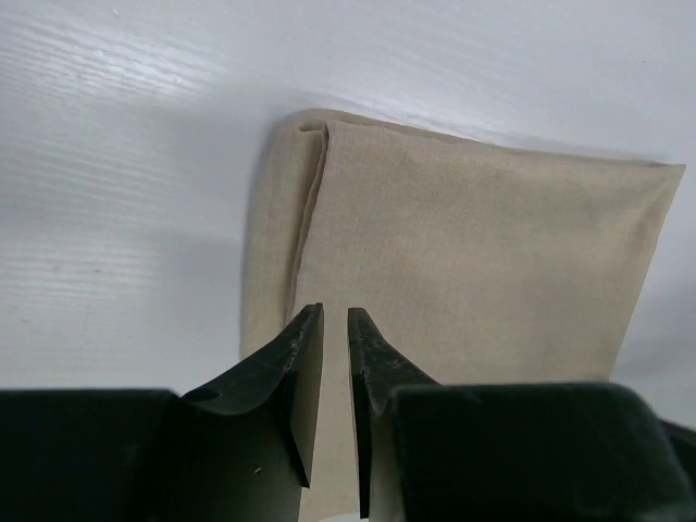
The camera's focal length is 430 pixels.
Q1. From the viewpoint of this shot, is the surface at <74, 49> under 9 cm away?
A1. No

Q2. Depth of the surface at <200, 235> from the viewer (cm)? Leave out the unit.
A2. 20.2

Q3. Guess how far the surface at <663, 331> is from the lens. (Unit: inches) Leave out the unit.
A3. 12.8

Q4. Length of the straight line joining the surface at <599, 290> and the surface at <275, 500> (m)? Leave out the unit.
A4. 0.288

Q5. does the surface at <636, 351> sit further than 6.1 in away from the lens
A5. Yes

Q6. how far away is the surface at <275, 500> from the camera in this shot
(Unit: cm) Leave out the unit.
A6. 7.2

